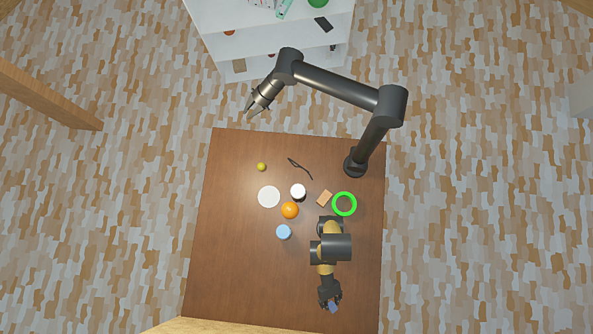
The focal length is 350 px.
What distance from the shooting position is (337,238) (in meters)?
1.104

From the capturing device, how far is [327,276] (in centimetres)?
128.4

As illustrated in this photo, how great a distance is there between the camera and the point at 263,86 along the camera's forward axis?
3.836ft

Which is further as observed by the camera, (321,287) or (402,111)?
(321,287)

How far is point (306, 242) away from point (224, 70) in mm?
1664

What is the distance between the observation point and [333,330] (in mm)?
1446

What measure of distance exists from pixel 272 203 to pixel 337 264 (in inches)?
15.20

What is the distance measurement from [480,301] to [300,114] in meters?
1.698

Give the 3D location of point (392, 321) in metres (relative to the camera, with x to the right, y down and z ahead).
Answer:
(0.598, 0.966, 2.214)

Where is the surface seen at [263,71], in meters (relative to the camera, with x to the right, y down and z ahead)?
(-0.251, -0.714, 2.664)

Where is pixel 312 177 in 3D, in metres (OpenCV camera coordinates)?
(0.070, 0.049, 1.599)

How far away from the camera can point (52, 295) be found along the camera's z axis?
2344 mm

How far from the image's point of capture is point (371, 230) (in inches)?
60.45

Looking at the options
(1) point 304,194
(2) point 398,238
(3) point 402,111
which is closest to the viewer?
(3) point 402,111

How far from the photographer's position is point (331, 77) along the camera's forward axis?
3.332 ft

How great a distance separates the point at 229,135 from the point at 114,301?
4.907 ft

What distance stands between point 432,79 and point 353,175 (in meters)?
1.447

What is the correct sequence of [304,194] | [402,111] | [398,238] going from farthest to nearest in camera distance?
[398,238]
[304,194]
[402,111]

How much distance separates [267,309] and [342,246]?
58.3 cm

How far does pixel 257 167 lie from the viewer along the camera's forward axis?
1.593 m

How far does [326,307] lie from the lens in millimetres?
1328

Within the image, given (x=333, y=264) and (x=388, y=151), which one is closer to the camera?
(x=333, y=264)
